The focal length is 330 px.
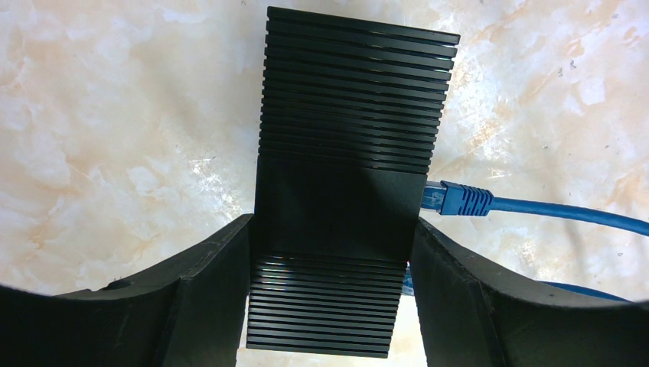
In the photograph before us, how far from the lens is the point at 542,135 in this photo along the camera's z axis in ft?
0.60

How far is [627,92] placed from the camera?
0.587ft

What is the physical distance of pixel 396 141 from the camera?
0.392 ft

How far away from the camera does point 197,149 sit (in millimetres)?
179

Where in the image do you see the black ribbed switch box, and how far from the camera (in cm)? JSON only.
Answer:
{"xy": [352, 138], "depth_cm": 11.9}

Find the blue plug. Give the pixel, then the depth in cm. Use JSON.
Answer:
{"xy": [457, 199], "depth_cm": 13.8}

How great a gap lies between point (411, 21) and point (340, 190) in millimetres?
98

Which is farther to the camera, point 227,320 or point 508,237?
point 508,237

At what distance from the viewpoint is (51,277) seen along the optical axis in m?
0.20

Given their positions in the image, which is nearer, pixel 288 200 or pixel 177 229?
pixel 288 200

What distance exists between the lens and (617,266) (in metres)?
0.21

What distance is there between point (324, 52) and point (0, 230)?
0.21 metres

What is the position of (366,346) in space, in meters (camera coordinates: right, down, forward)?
(0.017, 0.075, 0.151)

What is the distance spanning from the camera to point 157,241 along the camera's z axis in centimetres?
19.4

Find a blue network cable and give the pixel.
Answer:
[566,212]

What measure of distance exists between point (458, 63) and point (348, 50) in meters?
0.09

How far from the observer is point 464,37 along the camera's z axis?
0.17m

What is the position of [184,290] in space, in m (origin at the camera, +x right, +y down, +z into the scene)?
(-0.034, 0.025, 0.076)

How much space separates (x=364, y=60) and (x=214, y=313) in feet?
0.30

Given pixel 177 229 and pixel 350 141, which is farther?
pixel 177 229
